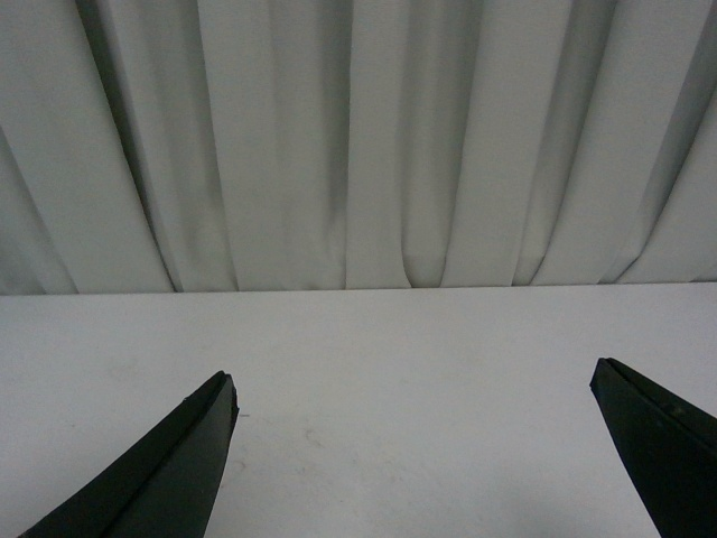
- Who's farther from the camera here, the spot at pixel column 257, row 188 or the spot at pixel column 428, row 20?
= spot at pixel column 257, row 188
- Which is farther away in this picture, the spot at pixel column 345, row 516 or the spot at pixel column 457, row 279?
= spot at pixel column 457, row 279
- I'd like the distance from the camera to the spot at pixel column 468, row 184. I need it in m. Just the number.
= 0.509
